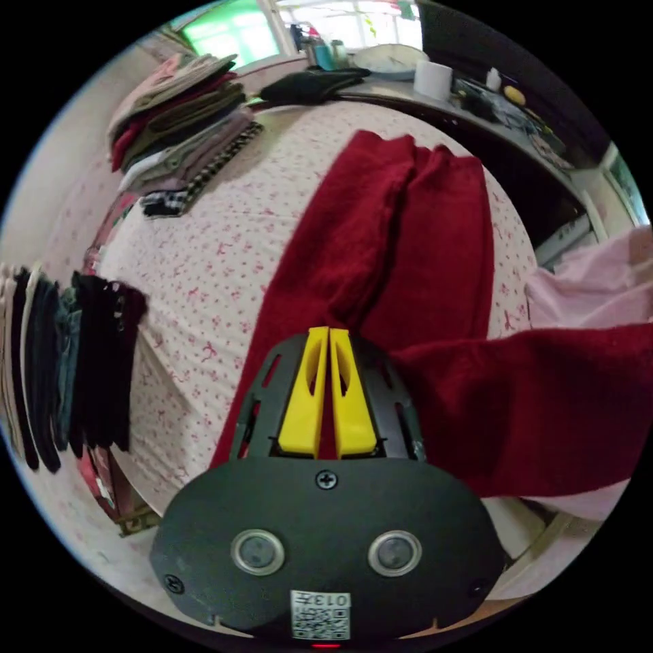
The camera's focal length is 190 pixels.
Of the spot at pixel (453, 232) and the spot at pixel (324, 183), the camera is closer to the spot at pixel (453, 232).
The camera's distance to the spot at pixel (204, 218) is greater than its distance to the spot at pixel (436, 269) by 0.130 m.
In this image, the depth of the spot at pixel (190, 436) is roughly 0.264 m.
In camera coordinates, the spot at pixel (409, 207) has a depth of 0.234 m.
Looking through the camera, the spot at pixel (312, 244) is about 0.253 m away.
